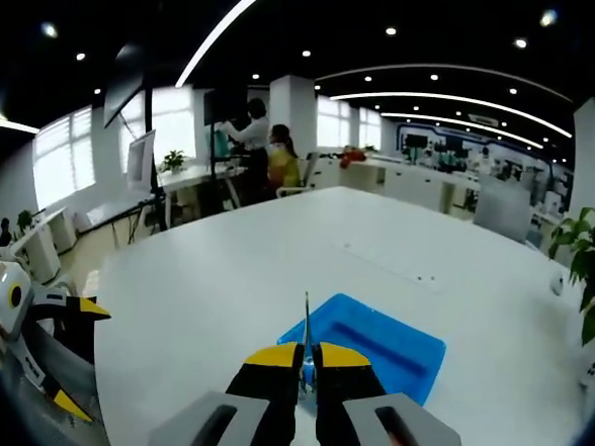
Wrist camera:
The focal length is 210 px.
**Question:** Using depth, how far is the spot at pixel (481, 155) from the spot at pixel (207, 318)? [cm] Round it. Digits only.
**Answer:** 555

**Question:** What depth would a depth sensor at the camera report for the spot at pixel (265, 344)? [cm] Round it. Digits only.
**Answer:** 26

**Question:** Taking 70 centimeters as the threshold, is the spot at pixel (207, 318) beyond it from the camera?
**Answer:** No

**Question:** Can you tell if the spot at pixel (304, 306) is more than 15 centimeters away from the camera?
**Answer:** Yes

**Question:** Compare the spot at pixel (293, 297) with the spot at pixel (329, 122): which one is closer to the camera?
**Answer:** spot at pixel (293, 297)

